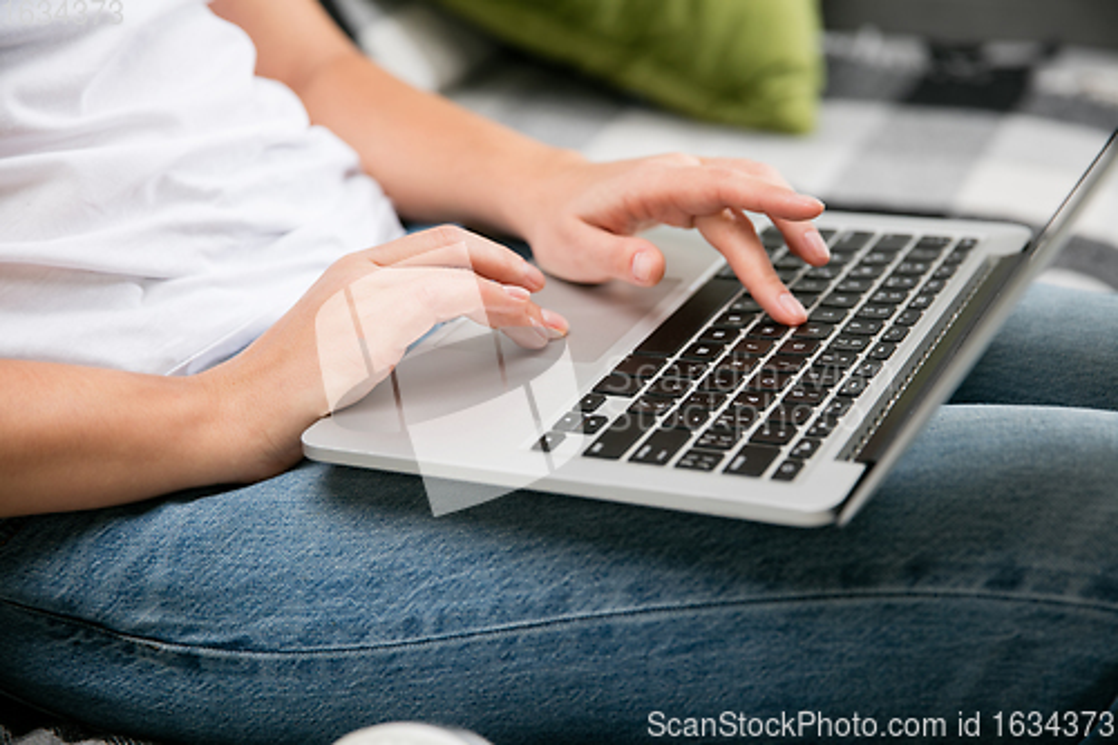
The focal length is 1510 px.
Q: Give the 3D distance separating the spacebar key located at (689, 318) and the laptop keyboard located at (763, 363). Roughly is fine. Answer in a sentence.
A: A straight line from the spacebar key located at (689, 318) to the laptop keyboard located at (763, 363) would be 60 mm long.
Q: How far does the laptop keyboard located at (763, 363) lie from the point of view of this shot? Roughly is fine. Answer in a sentence.
A: The depth at the laptop keyboard located at (763, 363) is 657 mm.
